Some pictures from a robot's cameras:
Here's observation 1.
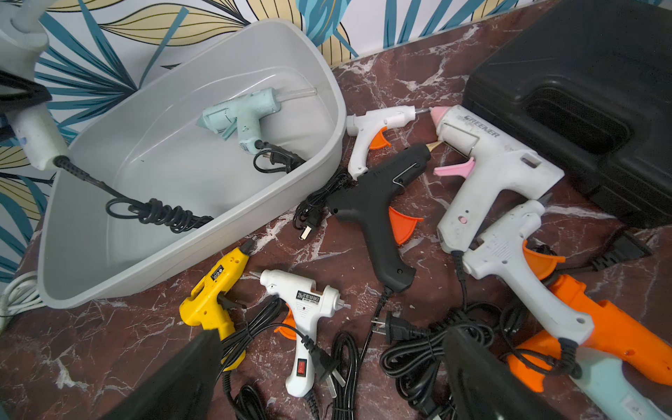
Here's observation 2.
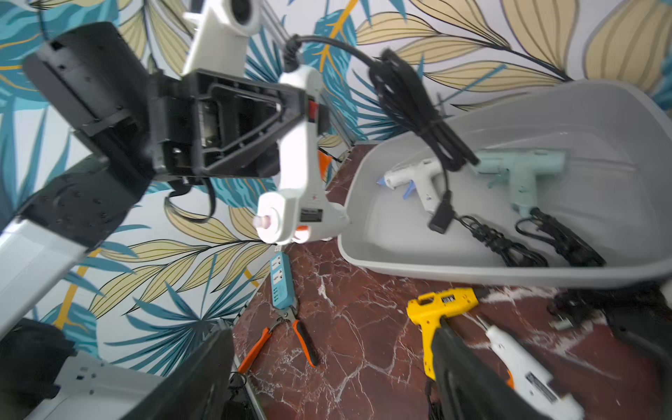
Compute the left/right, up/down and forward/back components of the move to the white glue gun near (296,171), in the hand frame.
0.024m to the left / 0.038m up / 0.086m forward.
